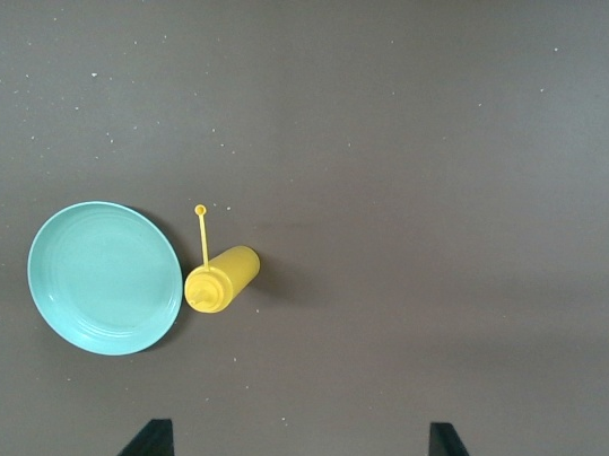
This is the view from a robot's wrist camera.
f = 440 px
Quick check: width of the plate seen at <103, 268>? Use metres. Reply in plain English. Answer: The real width of the plate seen at <103, 268> is roughly 0.198 m.
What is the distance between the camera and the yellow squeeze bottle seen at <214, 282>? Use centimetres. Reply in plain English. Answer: Along the camera's viewing axis, the yellow squeeze bottle seen at <214, 282> is 41.5 cm out.
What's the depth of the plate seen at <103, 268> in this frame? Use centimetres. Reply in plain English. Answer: In camera coordinates, the plate seen at <103, 268> has a depth of 56.3 cm.
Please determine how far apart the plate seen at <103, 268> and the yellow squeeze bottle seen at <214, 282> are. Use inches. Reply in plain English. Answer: A straight line from the plate seen at <103, 268> to the yellow squeeze bottle seen at <214, 282> would be 9.4 in long.
